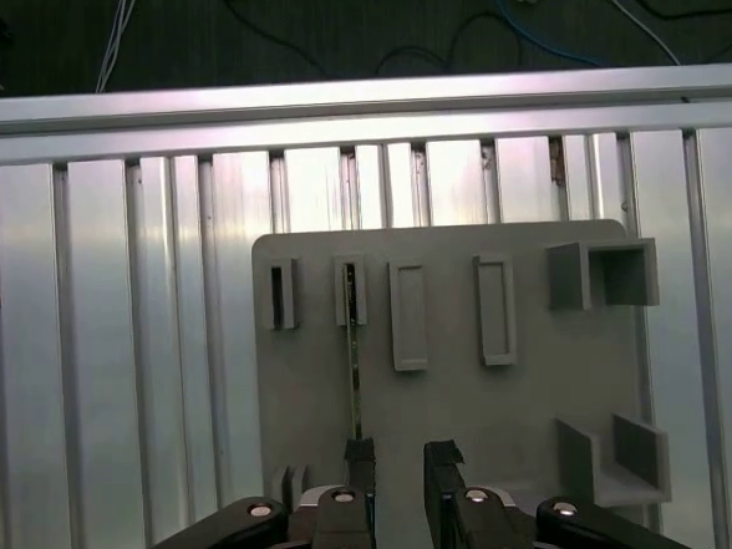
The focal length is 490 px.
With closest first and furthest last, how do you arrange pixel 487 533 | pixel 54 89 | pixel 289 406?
pixel 487 533 < pixel 289 406 < pixel 54 89

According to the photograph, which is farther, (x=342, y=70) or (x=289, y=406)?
(x=342, y=70)

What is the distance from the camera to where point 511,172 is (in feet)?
0.914

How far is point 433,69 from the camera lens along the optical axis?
1.116 m

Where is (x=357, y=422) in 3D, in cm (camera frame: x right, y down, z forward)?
(-0.4, 7.9, 26.2)

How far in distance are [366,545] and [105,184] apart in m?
0.254

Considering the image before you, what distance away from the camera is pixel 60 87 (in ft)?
3.615

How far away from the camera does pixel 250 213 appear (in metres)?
0.275

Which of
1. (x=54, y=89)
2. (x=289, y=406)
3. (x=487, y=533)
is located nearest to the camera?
(x=487, y=533)

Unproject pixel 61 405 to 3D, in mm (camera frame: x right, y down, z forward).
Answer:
(-166, 71, 268)

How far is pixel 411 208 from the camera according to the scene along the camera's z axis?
0.907 ft

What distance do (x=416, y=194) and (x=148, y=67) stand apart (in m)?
1.062

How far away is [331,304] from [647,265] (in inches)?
6.24

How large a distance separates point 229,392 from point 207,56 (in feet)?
3.427

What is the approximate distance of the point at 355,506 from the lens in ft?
0.344

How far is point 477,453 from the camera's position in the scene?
10.43 inches

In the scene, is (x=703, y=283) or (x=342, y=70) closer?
(x=703, y=283)

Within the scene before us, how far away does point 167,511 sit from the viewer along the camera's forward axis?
0.879 feet

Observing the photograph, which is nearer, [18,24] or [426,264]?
[426,264]

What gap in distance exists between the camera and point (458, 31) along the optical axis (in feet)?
3.681

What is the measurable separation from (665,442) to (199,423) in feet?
0.777

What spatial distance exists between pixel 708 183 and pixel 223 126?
282 millimetres

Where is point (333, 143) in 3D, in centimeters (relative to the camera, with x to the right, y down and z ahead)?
(-1.9, -7.4, 27.8)
